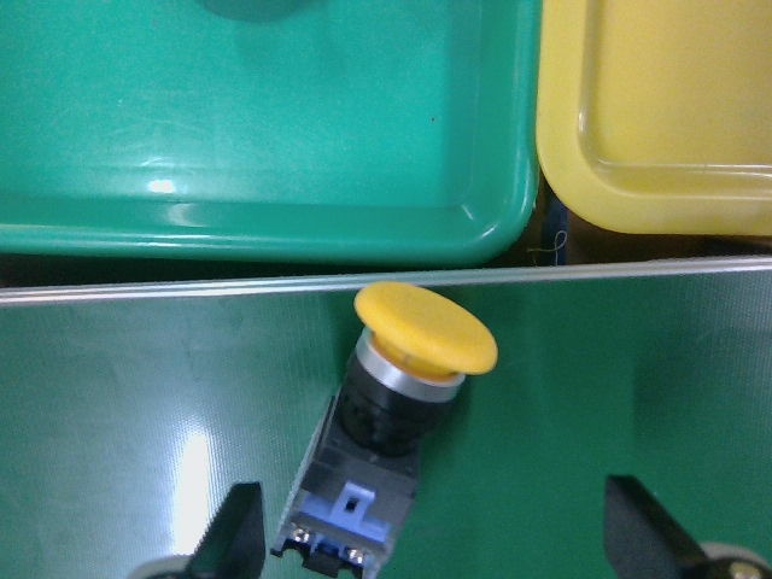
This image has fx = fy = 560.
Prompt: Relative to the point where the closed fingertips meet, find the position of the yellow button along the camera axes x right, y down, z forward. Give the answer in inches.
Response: (-0.1, -1.8, -0.8)

